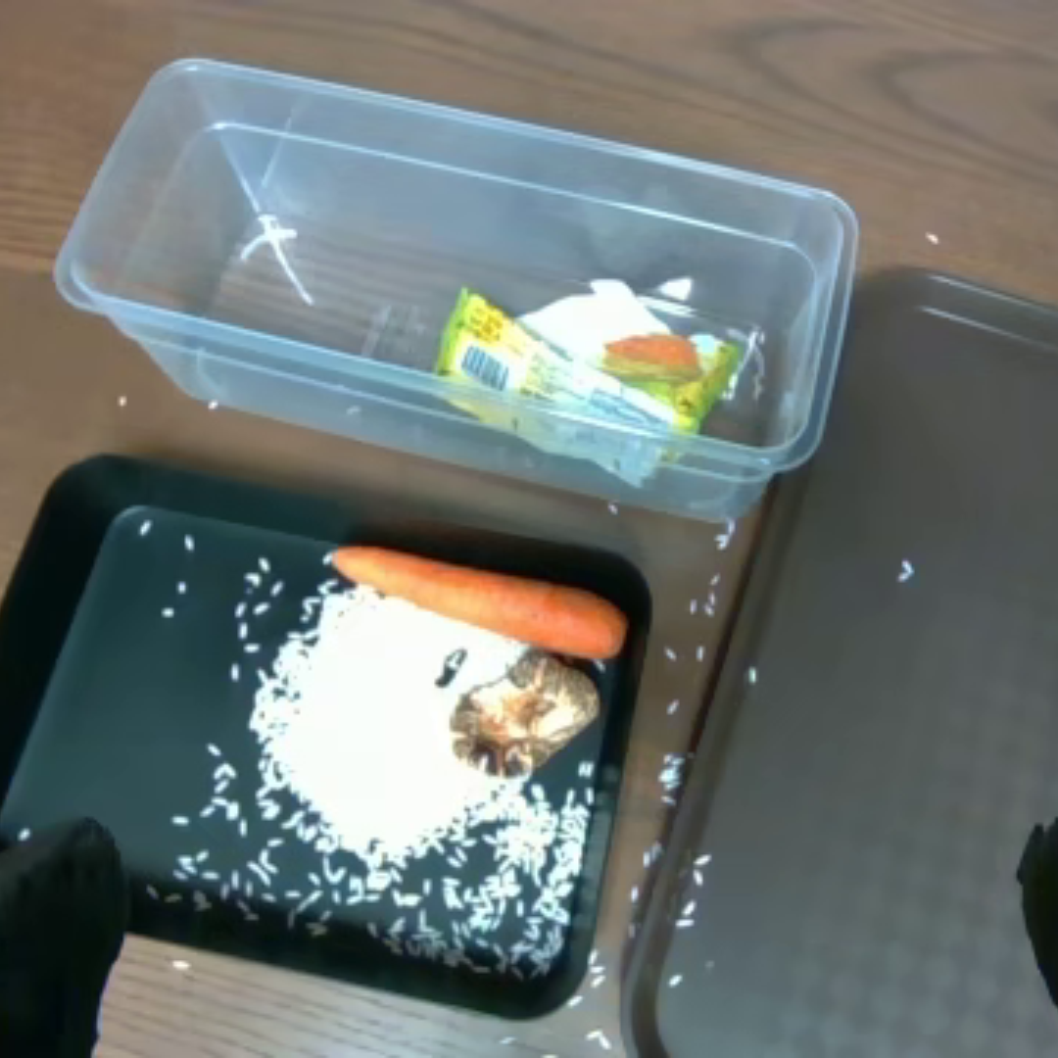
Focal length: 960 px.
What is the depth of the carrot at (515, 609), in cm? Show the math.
Real size ≈ 12.8 cm
Edge pixels: (344, 575), (623, 632)
Size in the image = √((623 − 344)² + (632 − 575)²) = 285 px
Depth = focal length × real size ÷ size in the image = 960 × 12.8 ÷ 285 = 43.1 cm
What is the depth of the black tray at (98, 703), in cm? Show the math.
Real size ≈ 19.8 cm
Edge pixels: (235, 953), (337, 500)
Size in the image = √((337 − 235)² + (953 − 500)²) = 464 px
Depth = focal length × real size ÷ size in the image = 960 × 19.8 ÷ 464 = 41.0 cm
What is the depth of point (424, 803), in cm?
40.7
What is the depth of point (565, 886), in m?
0.397
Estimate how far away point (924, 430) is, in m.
0.471
